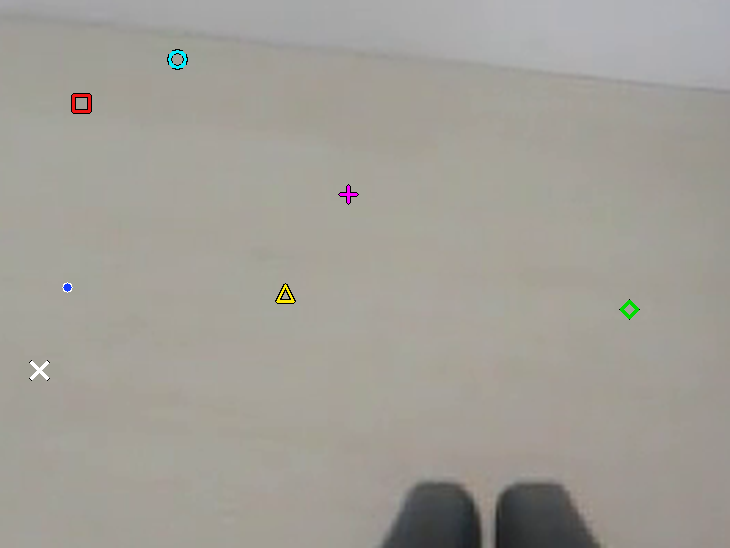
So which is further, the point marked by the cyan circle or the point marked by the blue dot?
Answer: The point marked by the cyan circle.
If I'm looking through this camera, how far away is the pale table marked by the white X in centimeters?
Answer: 45.1cm.
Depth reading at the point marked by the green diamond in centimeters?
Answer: 49.6cm.
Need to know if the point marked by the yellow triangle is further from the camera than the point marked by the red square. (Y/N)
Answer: N.
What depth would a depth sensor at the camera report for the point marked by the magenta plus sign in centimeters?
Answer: 55.9cm.
